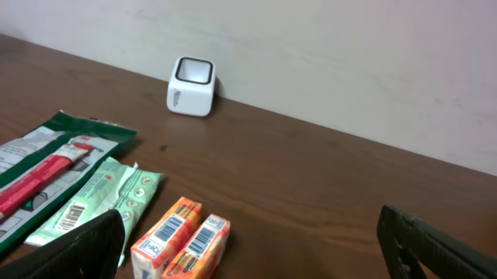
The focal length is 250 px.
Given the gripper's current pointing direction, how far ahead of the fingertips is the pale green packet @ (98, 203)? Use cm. 13.3cm forward.
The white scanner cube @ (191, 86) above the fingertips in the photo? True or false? True.
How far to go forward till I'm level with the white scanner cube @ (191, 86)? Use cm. About 41.5cm along the axis.
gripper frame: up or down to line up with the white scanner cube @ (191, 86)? The gripper should go down.
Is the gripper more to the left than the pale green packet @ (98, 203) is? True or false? false
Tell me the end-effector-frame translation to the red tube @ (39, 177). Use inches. The TCP reaches the red tube @ (39, 177) after a tool-frame translation of 8.8in left, 3.1in down and 6.1in forward.
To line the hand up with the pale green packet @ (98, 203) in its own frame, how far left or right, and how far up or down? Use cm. It's 15.3cm left and 9.6cm down in the gripper's frame.
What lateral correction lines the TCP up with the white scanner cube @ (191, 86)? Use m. About 0.109m left, I think.
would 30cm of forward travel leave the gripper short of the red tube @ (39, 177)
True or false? false
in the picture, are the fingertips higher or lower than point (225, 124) The fingertips are lower in the picture.
